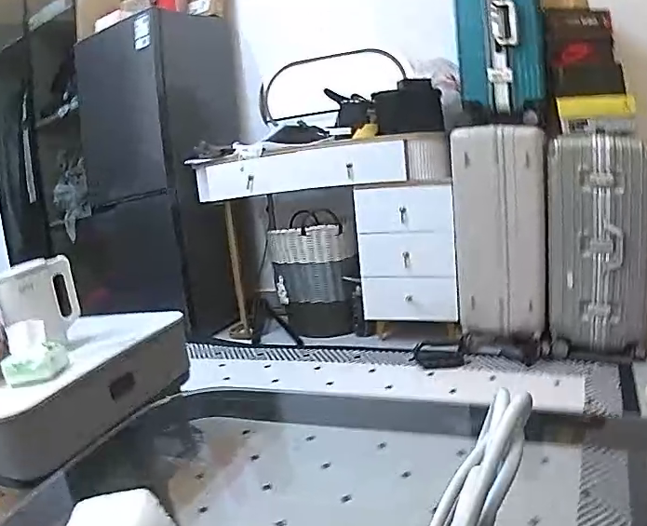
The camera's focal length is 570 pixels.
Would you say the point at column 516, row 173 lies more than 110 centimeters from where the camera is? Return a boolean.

True

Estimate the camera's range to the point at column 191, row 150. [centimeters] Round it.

233 centimeters from the camera.

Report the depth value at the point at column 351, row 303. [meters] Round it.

I'd estimate 2.17 meters.

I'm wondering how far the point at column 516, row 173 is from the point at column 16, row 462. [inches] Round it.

It's about 62 inches.

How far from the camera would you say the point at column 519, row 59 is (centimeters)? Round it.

About 170 centimeters.

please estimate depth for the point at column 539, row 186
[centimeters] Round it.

Maybe 171 centimeters.

